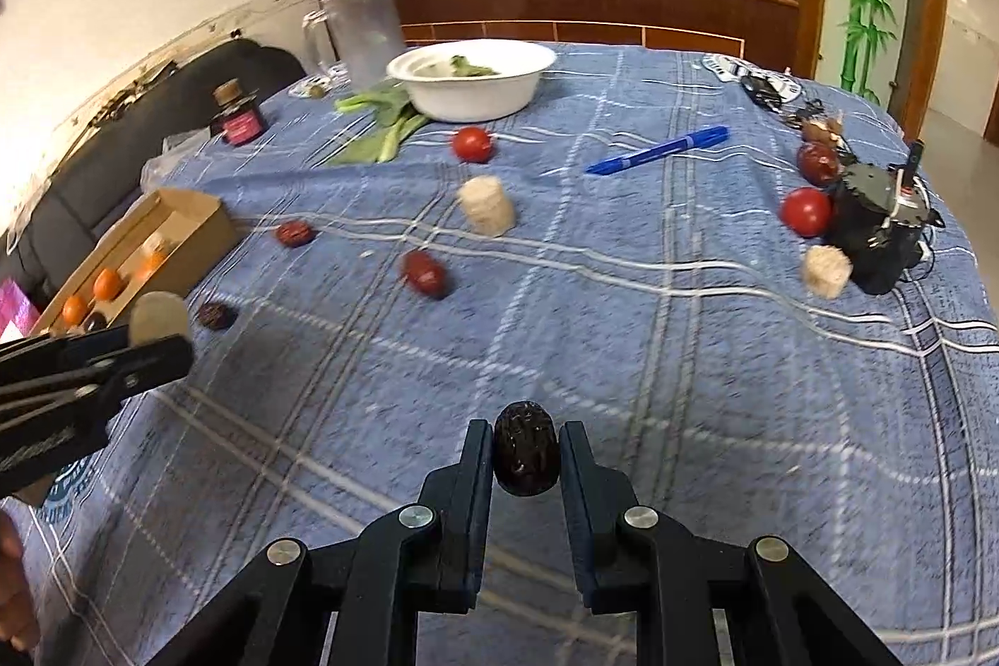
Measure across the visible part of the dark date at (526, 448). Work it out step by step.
Real span ≈ 2.9 cm
Edges: (526, 400), (526, 496)
Apparent span = 496 − 400 = 96 px
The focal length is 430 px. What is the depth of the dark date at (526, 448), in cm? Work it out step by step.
Distance = focal length × real span ÷ apparent span = 430 × 2.9 ÷ 96 = 13.0 cm
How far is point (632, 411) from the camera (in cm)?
16.8
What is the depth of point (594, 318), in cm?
20.1
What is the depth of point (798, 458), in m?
0.136
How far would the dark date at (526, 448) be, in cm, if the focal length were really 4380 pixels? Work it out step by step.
Distance = focal length × real span ÷ apparent span = 4380 × 2.9 ÷ 96 = 132.3 cm
